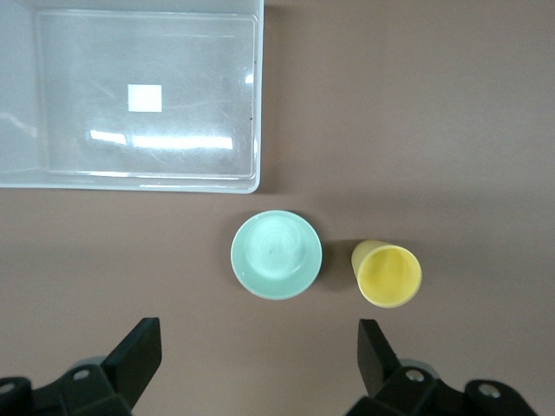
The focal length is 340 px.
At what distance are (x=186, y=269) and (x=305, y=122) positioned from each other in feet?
0.884

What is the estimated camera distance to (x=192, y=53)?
17.71 inches

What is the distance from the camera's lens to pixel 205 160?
0.470m

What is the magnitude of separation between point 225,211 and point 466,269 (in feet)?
1.195

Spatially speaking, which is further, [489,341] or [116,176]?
[489,341]

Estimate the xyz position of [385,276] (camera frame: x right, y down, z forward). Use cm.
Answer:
(14.4, 8.8, 46.0)

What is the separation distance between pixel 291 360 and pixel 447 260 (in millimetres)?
275

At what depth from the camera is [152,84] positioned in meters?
0.455

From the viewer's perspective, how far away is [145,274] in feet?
1.608

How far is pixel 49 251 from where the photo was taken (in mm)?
484

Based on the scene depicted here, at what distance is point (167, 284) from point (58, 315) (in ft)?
0.566

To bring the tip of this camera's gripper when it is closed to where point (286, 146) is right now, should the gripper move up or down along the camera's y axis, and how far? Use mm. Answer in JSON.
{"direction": "up", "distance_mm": 153}

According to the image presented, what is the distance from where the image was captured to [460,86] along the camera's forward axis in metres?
0.457

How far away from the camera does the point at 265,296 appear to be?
0.449m

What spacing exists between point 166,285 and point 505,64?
0.567 metres

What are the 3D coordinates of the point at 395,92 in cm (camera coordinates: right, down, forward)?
(15.7, -16.4, 45.8)

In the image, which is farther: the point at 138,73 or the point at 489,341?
the point at 489,341

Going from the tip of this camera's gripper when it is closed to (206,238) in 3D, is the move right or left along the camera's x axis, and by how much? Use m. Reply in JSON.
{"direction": "left", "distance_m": 0.095}

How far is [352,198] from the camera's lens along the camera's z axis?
0.477 m

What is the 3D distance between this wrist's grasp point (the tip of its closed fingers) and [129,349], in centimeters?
6.3

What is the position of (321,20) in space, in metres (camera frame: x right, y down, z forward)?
(0.055, -0.255, 0.445)

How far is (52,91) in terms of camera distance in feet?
1.493

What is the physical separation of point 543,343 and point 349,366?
0.977ft

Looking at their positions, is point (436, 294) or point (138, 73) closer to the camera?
point (138, 73)

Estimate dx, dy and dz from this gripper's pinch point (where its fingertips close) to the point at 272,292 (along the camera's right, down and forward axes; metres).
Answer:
(0.000, 0.048, 0.294)
